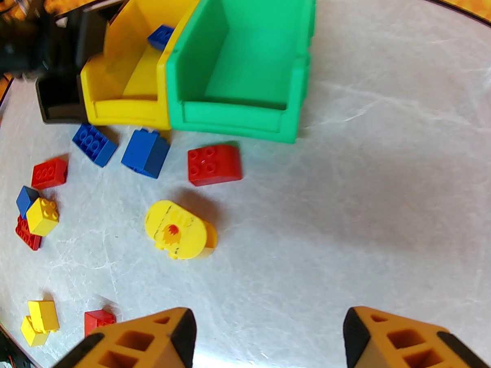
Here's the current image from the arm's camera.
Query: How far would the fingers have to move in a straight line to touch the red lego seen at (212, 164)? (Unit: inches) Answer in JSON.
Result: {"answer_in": 6.8}
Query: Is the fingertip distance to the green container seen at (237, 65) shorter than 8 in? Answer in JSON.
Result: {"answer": false}
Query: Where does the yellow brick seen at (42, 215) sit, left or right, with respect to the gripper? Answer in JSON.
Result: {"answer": "left"}
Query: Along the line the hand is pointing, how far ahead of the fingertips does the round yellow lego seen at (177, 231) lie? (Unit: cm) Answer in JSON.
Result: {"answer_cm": 11.7}
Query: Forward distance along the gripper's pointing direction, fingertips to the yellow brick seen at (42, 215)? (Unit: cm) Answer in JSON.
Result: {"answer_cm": 13.9}
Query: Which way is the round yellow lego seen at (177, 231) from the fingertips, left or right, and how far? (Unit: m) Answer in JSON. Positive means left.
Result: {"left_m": 0.073}
